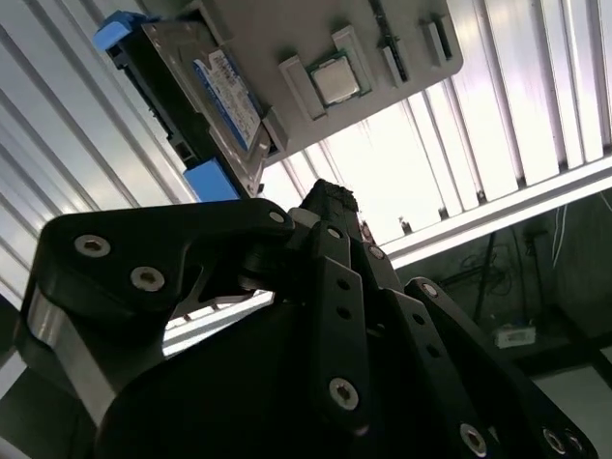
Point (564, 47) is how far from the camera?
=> About 31.6 cm from the camera.
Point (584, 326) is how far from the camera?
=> About 157.9 cm from the camera.
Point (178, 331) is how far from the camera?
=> About 47.5 cm from the camera.
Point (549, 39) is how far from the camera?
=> About 31.3 cm from the camera.
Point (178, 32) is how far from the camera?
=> About 21.2 cm from the camera.
